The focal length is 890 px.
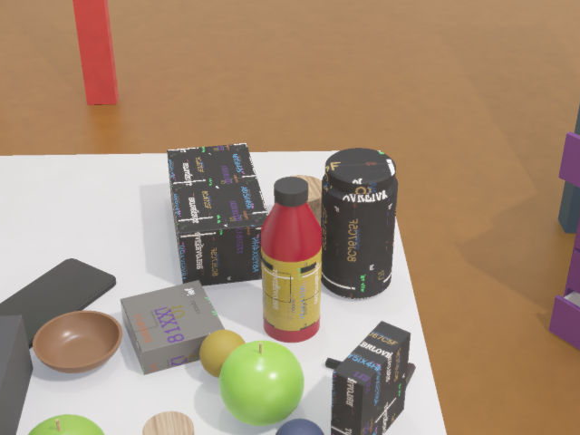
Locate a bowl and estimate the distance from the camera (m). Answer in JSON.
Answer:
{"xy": [78, 341], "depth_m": 0.835}

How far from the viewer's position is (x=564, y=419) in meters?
1.84

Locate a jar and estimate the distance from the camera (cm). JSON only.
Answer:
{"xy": [358, 222], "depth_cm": 83.5}

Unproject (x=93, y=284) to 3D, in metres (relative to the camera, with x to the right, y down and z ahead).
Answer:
(-0.197, 0.067, 0.902)

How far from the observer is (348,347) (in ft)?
2.73

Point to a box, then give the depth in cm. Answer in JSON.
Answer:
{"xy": [217, 213], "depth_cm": 90.1}

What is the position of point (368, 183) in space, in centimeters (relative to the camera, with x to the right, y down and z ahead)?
(7.2, -3.1, 81.6)

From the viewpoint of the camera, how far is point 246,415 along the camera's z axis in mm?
720

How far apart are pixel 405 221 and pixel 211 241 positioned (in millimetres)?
1632

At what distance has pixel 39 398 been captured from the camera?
30.66 inches

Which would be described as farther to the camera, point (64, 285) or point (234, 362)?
point (64, 285)

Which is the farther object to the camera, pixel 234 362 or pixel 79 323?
pixel 79 323

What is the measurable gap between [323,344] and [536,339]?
1.34 meters

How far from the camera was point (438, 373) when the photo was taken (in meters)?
1.95

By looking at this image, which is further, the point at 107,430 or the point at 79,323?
the point at 79,323

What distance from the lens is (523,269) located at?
227.6 cm

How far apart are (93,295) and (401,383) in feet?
1.08

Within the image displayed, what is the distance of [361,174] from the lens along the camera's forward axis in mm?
826

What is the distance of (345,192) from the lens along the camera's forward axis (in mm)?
827

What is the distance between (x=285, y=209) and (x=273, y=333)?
133mm
